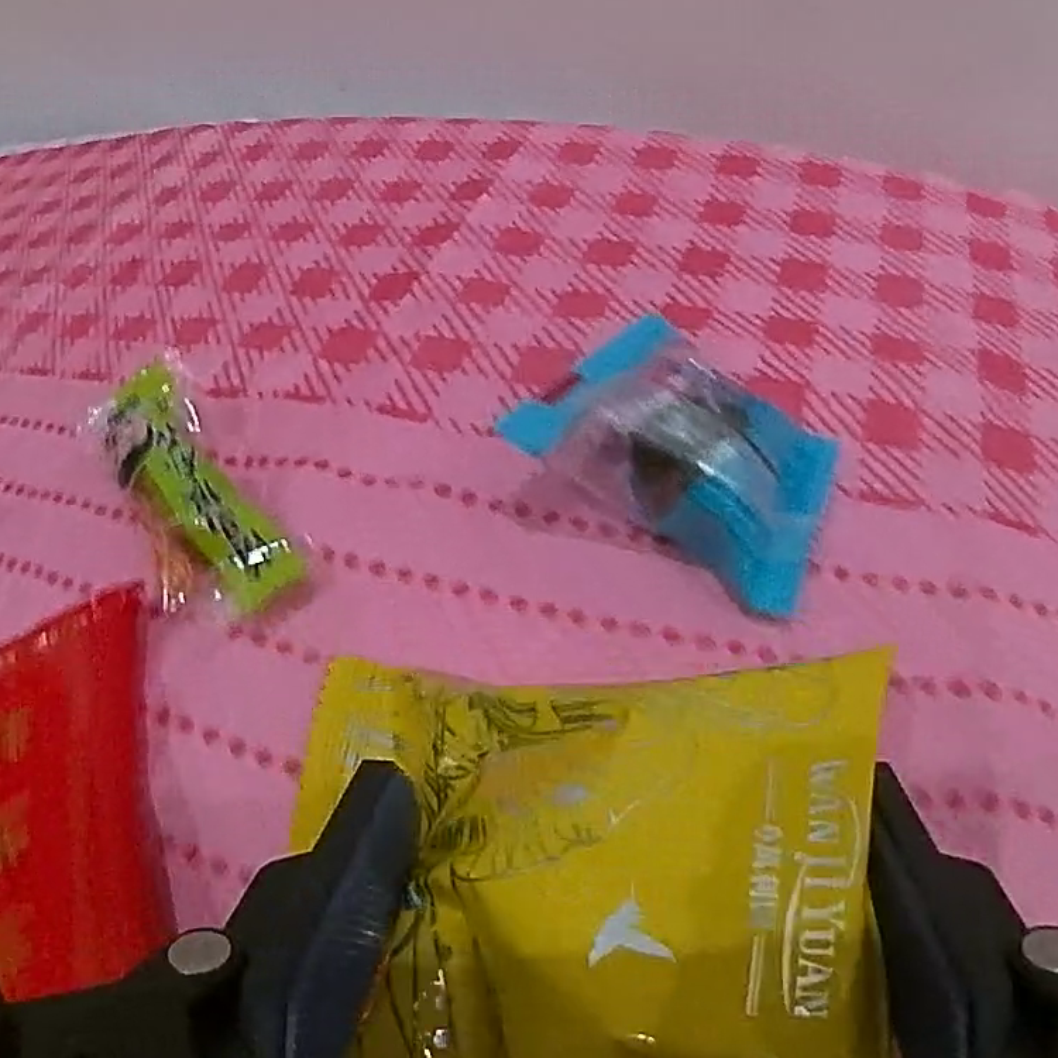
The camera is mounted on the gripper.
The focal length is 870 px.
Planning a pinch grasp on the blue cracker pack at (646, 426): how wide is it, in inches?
1.2 inches
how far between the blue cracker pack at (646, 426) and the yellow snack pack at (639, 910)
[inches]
3.1 inches
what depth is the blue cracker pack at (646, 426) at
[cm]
14.2 centimetres
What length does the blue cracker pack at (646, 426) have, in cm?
5.1 centimetres
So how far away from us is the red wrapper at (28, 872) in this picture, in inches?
4.0 inches
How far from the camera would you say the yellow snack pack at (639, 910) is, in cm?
9.4 centimetres
